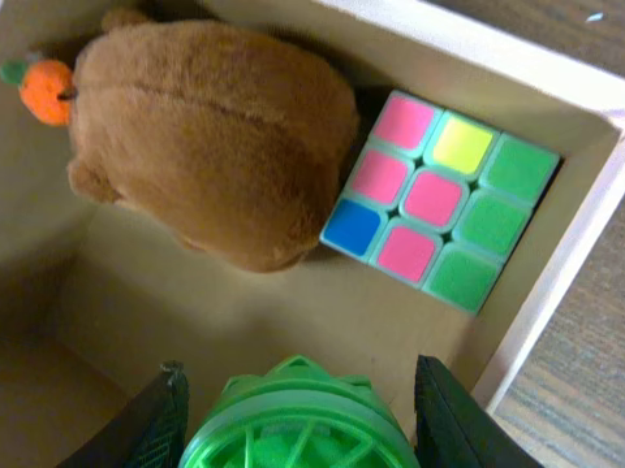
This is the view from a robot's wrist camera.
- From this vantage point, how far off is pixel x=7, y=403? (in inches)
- 6.6 inches, roughly.
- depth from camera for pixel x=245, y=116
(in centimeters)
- Roughly 10.6 centimeters.
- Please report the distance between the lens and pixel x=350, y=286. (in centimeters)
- About 18.9 centimeters from the camera.
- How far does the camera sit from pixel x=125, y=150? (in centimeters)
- The camera is 11.3 centimeters from pixel x=125, y=150.
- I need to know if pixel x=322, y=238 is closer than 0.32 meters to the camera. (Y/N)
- Y
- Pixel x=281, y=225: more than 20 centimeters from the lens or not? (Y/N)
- N
